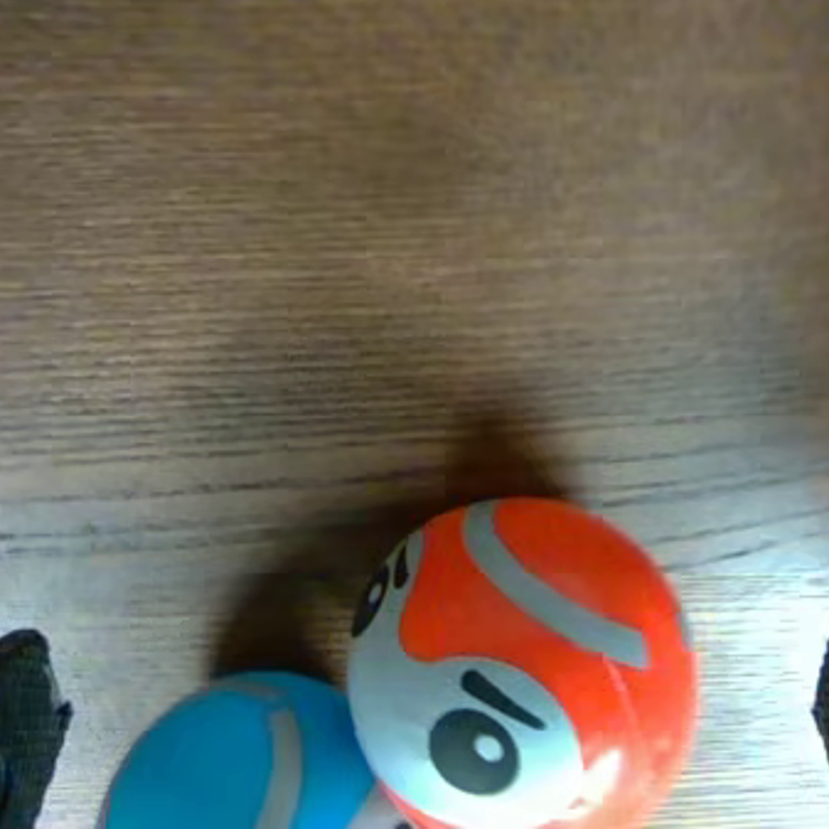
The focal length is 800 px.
gripper aim correction toward the blue ball	left by 33 millimetres, then down by 41 millimetres
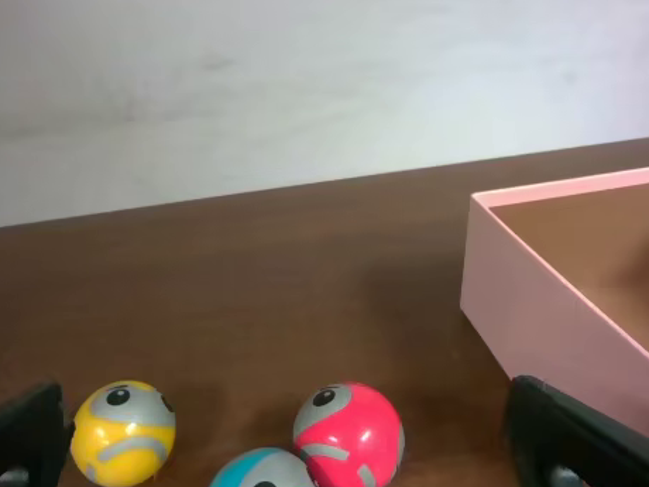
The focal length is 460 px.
gripper aim correction toward the blue ball	left by 11 millimetres, then down by 110 millimetres
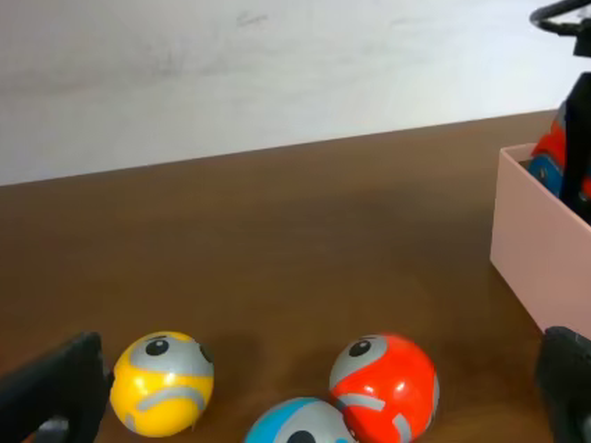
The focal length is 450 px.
gripper aim correction toward the orange-red ball @ (383, 381)	right by 28 millimetres, then down by 110 millimetres
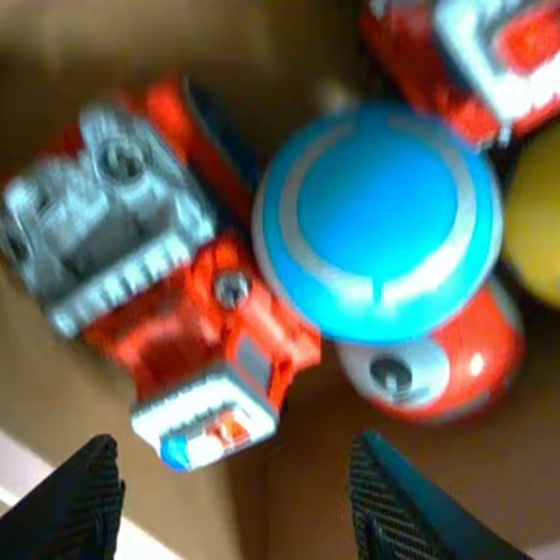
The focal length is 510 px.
gripper aim correction toward the blue ball @ (378, 217)	right by 29 millimetres, then up by 39 millimetres
